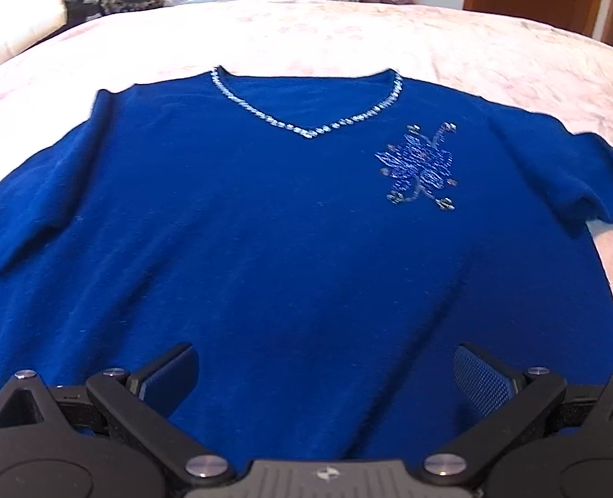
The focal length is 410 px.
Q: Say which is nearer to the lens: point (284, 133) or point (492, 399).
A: I'd say point (492, 399).
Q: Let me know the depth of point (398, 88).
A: 36.6 cm or so.
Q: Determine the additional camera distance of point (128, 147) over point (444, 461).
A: Roughly 24.0 cm farther from the camera.
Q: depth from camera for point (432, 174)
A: Maybe 27.3 cm.
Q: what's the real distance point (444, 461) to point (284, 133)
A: 28.3 cm or so.
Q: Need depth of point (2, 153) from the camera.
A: Approximately 32.1 cm.
